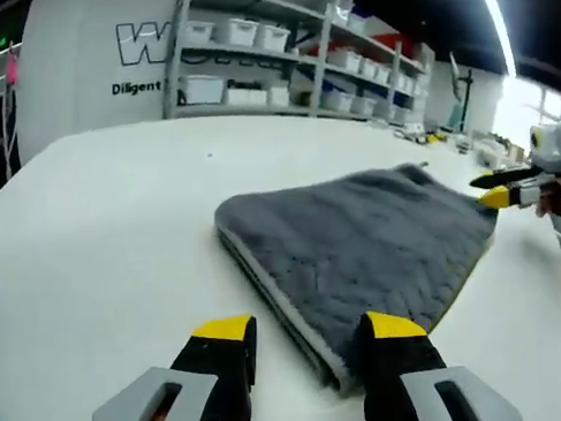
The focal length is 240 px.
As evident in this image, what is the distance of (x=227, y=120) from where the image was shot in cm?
88.1

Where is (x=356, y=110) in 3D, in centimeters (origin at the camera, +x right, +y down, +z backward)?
(105.1, -142.3, -313.7)

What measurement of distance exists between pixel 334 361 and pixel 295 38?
3317 millimetres

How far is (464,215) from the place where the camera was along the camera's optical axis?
0.773 feet

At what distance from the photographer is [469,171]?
0.640 m

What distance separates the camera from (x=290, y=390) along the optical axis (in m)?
0.098

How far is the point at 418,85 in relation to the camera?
3594 mm

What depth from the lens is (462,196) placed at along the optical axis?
0.283 metres

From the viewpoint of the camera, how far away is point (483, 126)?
12.513ft

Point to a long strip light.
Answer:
[490,4]

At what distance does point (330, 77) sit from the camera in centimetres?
318.9

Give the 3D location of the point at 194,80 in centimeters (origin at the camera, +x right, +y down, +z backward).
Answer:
(-80.8, -116.3, -189.4)

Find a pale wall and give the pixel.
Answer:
(82, 49)

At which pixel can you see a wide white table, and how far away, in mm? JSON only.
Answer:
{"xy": [105, 219], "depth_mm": 214}

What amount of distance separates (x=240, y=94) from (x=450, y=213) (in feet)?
7.960

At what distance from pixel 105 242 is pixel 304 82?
10.794ft

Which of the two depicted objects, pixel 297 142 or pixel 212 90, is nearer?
pixel 297 142

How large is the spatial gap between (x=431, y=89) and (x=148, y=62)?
5696mm

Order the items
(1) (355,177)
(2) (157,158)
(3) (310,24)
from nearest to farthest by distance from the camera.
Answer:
(1) (355,177) < (2) (157,158) < (3) (310,24)

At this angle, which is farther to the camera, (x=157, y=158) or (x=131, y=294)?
(x=157, y=158)
